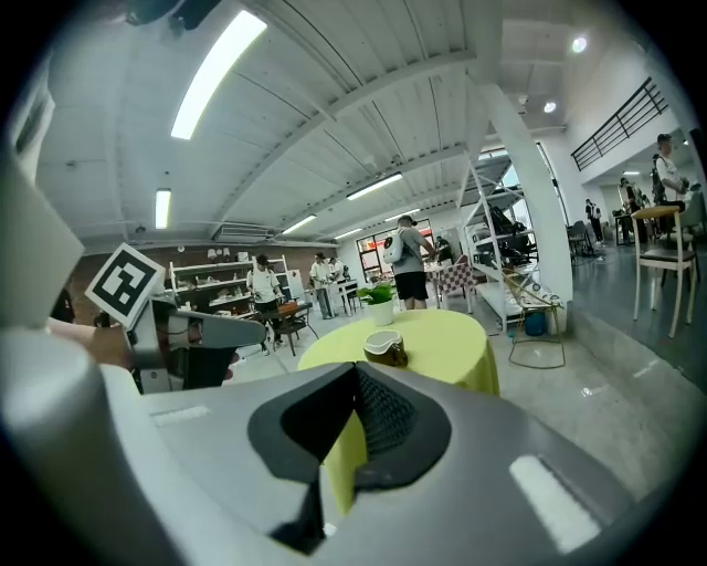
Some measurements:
Comparing how far pixel (310, 338) and pixel (249, 231) are from the camera, the farther is pixel (249, 231).
Pixel (296, 163) appears at a camera distance of 2.2 meters.
The z-distance from the camera to pixel (256, 233) is 4.0 meters.
The estimated depth of pixel (360, 171) from the camera is 2.8 meters.
In camera coordinates, pixel (422, 186) has a depth of 3.7 meters.
The distance between the camera and pixel (393, 152) comes out to 2.3 meters.
The estimated distance from pixel (296, 163) to pixel (422, 186) is 3.0 meters.
